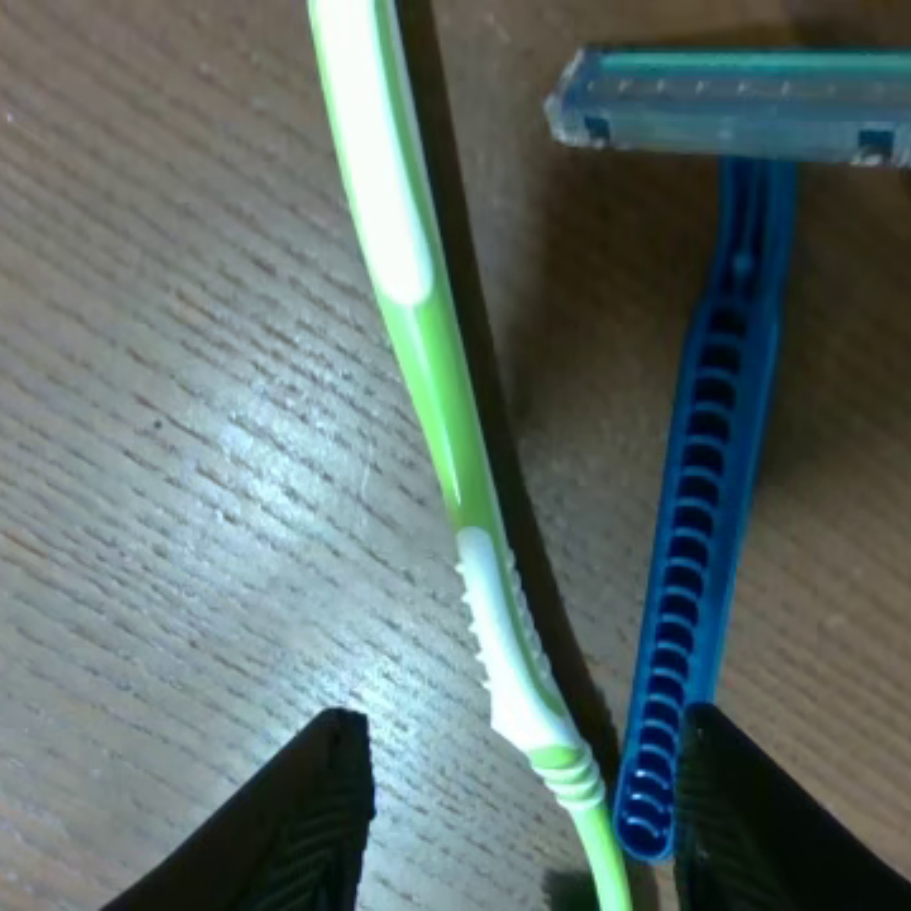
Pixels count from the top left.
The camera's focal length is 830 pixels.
- Given the wrist camera frame, should the end effector be moved up or down to point directly at the green toothbrush? Reply in plain English.
- Going by the hand-eye camera, the hand must shift toward the green toothbrush up.
- How big is the sideways gap from the hand to the green toothbrush, and which way? Reply in plain English.
- The left-right offset of the green toothbrush with respect to the end effector is 1.4 cm to the left.
- How far forward is the green toothbrush, measured from the fingertips along where the gripper points? Reply in plain English.
- The approach-axis offset between the TCP and the green toothbrush is 3.0 cm.
